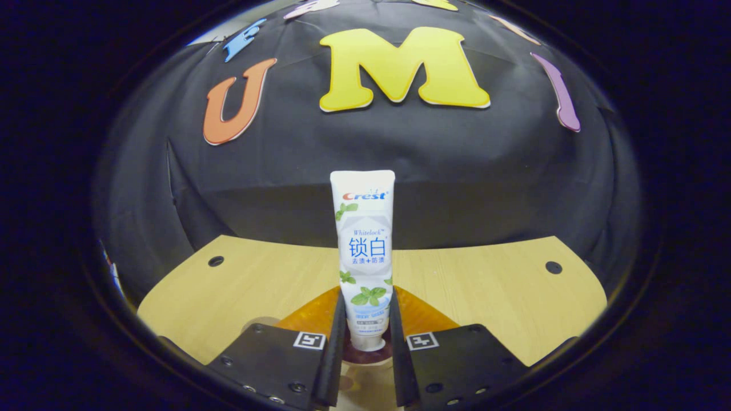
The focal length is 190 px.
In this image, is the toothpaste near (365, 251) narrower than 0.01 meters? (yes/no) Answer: no
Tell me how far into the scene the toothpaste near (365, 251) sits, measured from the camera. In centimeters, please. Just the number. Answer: 11.4
